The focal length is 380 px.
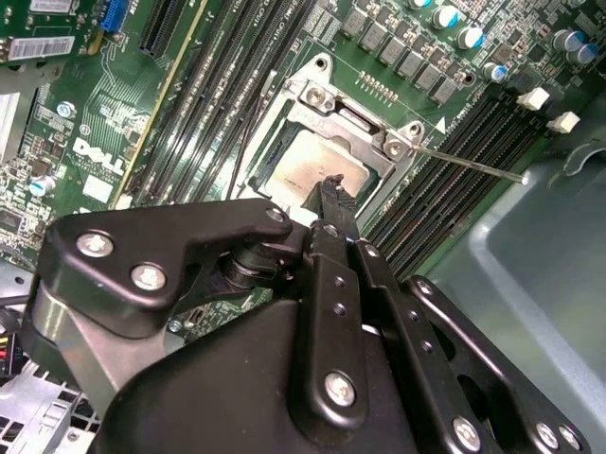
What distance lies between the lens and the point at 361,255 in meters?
0.127

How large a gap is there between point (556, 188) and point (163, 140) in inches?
7.59

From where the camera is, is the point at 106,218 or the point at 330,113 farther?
the point at 330,113

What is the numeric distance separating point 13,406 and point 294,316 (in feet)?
0.766

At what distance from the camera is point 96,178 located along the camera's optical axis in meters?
0.196

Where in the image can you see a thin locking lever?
(473,164)

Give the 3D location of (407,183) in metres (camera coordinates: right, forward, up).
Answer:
(0.056, 0.199, 0.021)

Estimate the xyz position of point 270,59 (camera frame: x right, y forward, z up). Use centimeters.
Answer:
(-1.4, 16.9, 7.4)

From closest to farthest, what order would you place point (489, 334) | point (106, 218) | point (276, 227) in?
1. point (106, 218)
2. point (276, 227)
3. point (489, 334)

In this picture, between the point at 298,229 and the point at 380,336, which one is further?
the point at 298,229

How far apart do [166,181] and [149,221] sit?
0.380 ft

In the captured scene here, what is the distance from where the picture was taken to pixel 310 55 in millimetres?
169

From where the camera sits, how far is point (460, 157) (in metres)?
0.188

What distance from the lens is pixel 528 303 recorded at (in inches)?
6.36

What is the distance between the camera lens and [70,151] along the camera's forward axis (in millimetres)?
189

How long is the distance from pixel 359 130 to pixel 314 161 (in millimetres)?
26

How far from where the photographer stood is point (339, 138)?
18.1cm

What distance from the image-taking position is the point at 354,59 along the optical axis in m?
0.170
